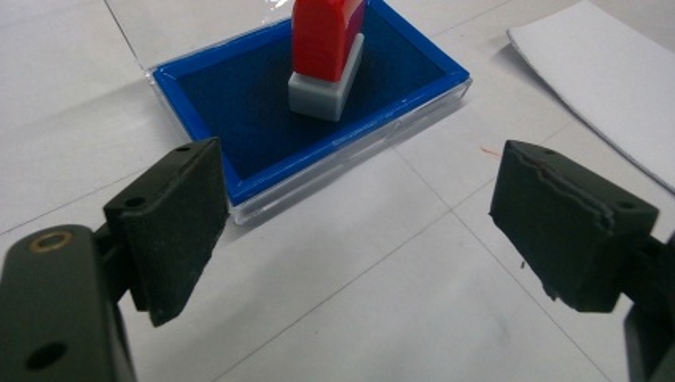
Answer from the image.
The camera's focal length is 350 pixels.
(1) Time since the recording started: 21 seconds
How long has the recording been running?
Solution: The recording has been running for 21 seconds.
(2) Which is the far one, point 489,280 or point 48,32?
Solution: Point 48,32
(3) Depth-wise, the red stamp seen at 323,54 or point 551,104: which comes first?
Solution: The red stamp seen at 323,54
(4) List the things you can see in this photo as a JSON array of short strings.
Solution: ["blue ink pad in a clear case", "red and grey stamp", "white sheet", "white surface with thin dark lines", "two dark gripper fingers"]
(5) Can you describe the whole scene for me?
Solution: A dark two-fingered gripper is open above a white surface marked with thin lines. Beyond it, a red stamp with a grey base sits on a blue ink pad in a clear case. Part of a white sheet shows at the upper right.
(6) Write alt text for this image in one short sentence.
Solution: A red and grey stamp rests on a blue ink pad in front of a dark two-fingered gripper.
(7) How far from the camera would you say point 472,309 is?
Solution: Approx. 5 inches
